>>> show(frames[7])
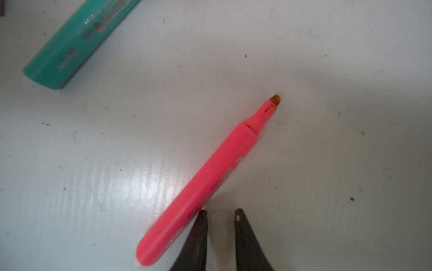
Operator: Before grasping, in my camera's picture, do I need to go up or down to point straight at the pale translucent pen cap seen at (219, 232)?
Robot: down
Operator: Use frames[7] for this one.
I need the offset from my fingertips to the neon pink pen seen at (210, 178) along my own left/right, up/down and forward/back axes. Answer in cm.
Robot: left: 0.5 centimeters, up: 2.7 centimeters, forward: 0.4 centimeters
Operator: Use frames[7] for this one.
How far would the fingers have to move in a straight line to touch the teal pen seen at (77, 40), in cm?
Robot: 12.7 centimeters
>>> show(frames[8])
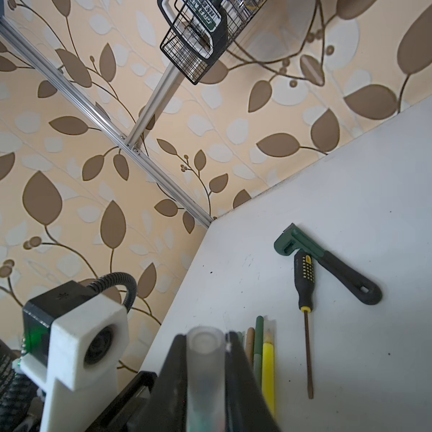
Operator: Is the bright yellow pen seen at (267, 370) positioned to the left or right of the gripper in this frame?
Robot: right
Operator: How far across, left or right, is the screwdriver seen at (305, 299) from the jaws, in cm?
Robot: right: 14.5 centimeters
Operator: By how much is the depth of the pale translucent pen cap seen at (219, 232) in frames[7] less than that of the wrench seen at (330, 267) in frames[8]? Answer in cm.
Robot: 25.4 centimeters
